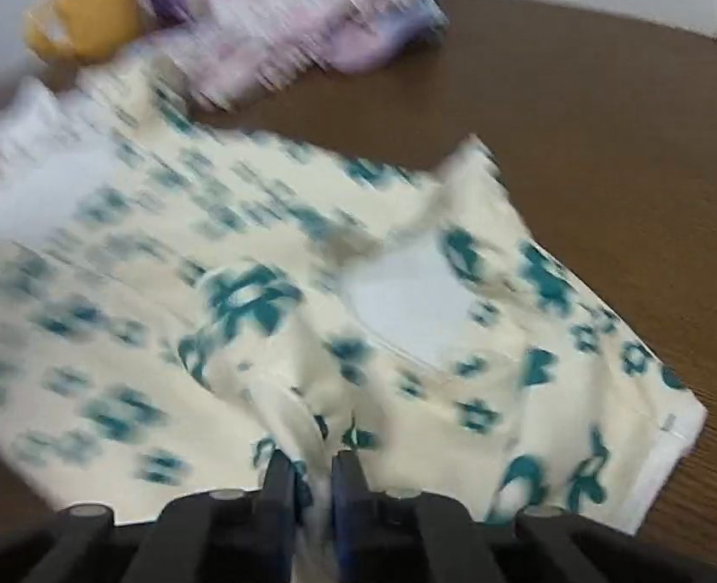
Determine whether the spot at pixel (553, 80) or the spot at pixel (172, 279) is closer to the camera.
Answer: the spot at pixel (172, 279)
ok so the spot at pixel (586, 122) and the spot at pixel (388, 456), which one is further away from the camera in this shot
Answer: the spot at pixel (586, 122)
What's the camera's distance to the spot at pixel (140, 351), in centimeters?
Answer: 26.2 cm
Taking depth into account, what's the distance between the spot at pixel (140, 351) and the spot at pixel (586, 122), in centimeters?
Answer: 32.0 cm
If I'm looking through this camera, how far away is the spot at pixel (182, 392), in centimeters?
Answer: 23.9 cm
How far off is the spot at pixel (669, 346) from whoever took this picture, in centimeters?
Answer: 24.7 cm
